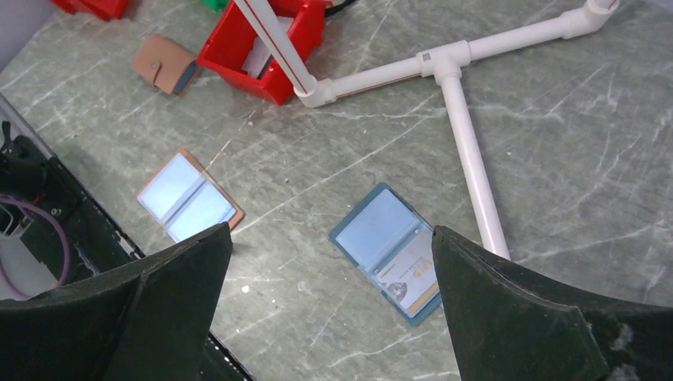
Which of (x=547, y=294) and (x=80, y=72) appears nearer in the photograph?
(x=547, y=294)

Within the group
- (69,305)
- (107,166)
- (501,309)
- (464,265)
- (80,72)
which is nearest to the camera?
(69,305)

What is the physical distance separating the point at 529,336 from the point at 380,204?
37.8 cm

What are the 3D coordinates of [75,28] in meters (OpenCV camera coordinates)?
(-0.509, -0.305, 0.650)

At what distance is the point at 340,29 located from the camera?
1.743 ft

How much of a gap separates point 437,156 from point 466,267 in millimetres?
369

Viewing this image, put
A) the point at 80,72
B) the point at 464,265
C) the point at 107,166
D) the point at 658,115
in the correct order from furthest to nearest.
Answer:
1. the point at 80,72
2. the point at 107,166
3. the point at 658,115
4. the point at 464,265

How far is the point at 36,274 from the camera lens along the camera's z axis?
0.543m

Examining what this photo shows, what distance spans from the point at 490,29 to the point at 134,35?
0.601 metres

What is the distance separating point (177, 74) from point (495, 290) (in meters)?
0.590

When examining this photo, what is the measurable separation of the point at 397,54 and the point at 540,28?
0.186 metres

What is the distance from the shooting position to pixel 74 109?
607 millimetres

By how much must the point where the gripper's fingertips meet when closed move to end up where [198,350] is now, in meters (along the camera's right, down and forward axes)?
(-0.043, 0.036, -0.033)

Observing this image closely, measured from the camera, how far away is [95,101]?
1.972ft

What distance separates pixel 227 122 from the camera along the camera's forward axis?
0.535 meters

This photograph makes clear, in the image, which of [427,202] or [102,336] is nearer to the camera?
[102,336]

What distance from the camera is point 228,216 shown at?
1.617 feet

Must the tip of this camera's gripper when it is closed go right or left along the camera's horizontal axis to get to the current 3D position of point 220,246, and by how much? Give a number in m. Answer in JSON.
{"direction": "left", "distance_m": 0.043}

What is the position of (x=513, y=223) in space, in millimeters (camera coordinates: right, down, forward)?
(210, 43, 422)

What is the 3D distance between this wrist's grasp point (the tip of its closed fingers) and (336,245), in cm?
31.2

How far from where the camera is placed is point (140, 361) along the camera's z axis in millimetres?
83

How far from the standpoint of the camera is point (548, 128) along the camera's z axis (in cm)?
43.7

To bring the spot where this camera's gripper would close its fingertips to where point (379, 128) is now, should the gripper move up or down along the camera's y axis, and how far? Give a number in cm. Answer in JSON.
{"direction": "up", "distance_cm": 10.2}

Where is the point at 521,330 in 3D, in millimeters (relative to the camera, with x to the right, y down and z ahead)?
(39, 31, 74)

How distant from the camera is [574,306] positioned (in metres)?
0.061

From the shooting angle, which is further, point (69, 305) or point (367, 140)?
point (367, 140)

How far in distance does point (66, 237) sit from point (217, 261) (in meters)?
0.547
